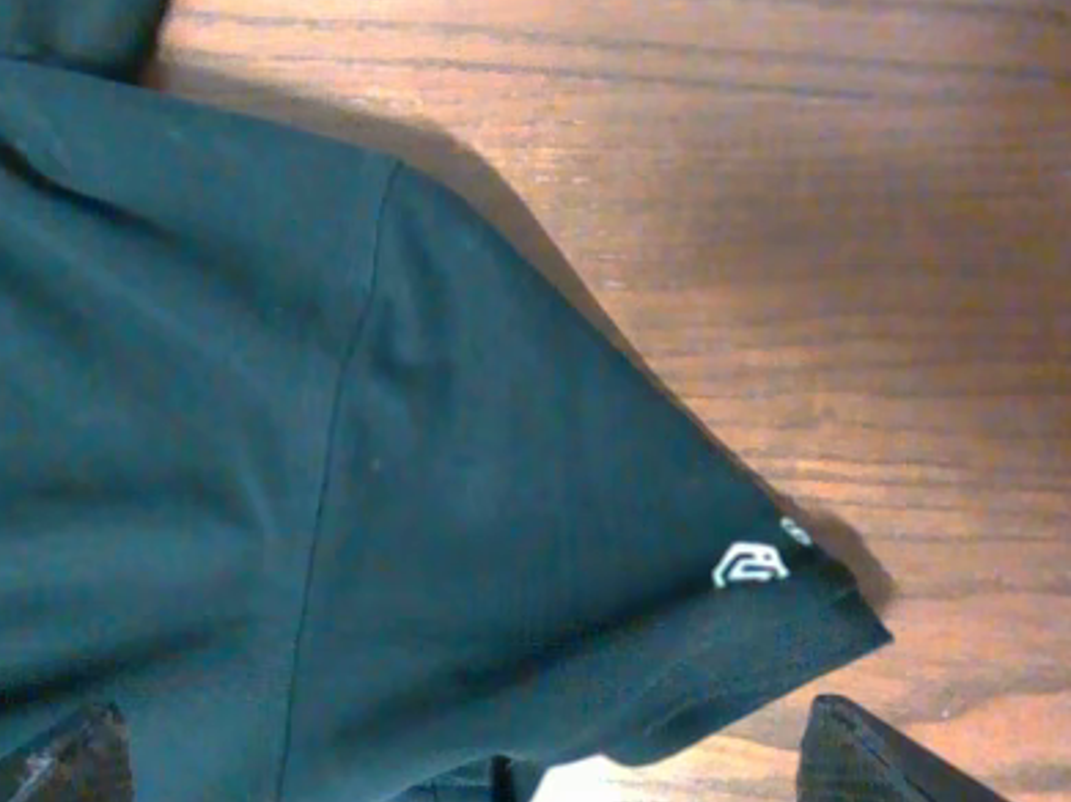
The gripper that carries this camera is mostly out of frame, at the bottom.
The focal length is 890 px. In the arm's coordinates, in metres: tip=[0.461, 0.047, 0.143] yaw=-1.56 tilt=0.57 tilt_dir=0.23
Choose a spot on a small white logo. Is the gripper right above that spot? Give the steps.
Small white logo: pixel (751, 561)
Where the gripper would land: (534, 649)
Error right in the image: about 0.056 m
Error up in the image: about 0.023 m
Image right, in the arm's axes = (cos(yaw), sin(yaw)) = (cos(-1.56), sin(-1.56)) = (0.011, -1.000)
Image up, in the arm's axes = (-sin(yaw), cos(yaw)) = (1.000, 0.011)
Move = error right * image right + error up * image up = 0.056 * (0.011, -1.000) + 0.023 * (1.000, 0.011) = (0.024, -0.056) m
New position = tip + move = (0.461, 0.047) + (0.024, -0.056) = (0.485, -0.009) m
Distance to move = sqrt(0.024^2 + (-0.056)^2) = 0.061 m
Lined up (within 0.02 m)? 0.061 >= 0.02, so no
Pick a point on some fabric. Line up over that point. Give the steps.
Fabric: pixel (102, 407)
Where the gripper would land: (534, 649)
Error right in the image: about -0.128 m
Error up in the image: about 0.067 m
Image right, in the arm's axes = (cos(yaw), sin(yaw)) = (cos(-1.56), sin(-1.56)) = (0.011, -1.000)
Image up, in the arm's axes = (-sin(yaw), cos(yaw)) = (1.000, 0.011)
Move = error right * image right + error up * image up = -0.128 * (0.011, -1.000) + 0.067 * (1.000, 0.011) = (0.066, 0.129) m
New position = tip + move = (0.461, 0.047) + (0.066, 0.129) = (0.527, 0.176) m
Distance to move = sqrt(0.066^2 + 0.129^2) = 0.145 m
Lined up already (within 0.02 m)? 0.145 >= 0.02, so no
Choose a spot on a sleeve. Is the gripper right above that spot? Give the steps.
Sleeve: pixel (580, 600)
Where the gripper would land: (534, 649)
Error right in the image: about 0.012 m
Error up in the image: about 0.013 m
Image right, in the arm's axes = (cos(yaw), sin(yaw)) = (cos(-1.56), sin(-1.56)) = (0.011, -1.000)
Image up, in the arm's axes = (-sin(yaw), cos(yaw)) = (1.000, 0.011)
Move = error right * image right + error up * image up = 0.012 * (0.011, -1.000) + 0.013 * (1.000, 0.011) = (0.013, -0.012) m
New position = tip + move = (0.461, 0.047) + (0.013, -0.012) = (0.474, 0.035) m
Distance to move = sqrt(0.013^2 + (-0.012)^2) = 0.018 m
Lined up (within 0.02 m)? 0.018 < 0.02, so yes
